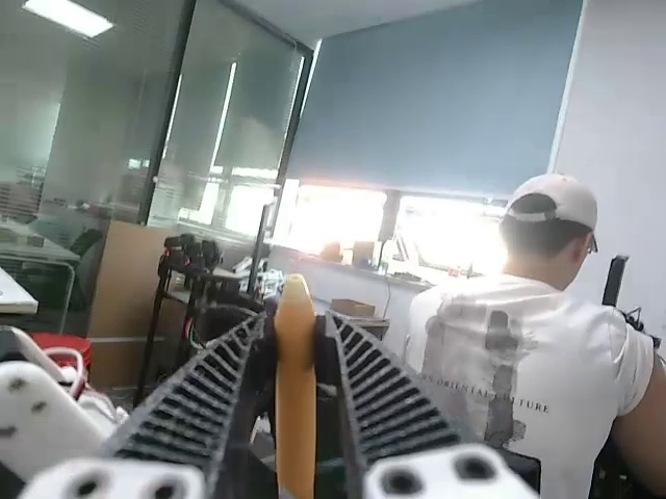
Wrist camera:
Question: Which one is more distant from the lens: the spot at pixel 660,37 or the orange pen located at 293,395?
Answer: It's the spot at pixel 660,37.

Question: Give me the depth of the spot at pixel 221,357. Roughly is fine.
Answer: 11cm or so.

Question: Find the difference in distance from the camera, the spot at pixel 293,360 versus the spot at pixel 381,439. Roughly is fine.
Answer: By about 4cm.

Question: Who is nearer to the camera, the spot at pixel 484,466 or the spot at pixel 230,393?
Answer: The spot at pixel 484,466 is nearer the lens.

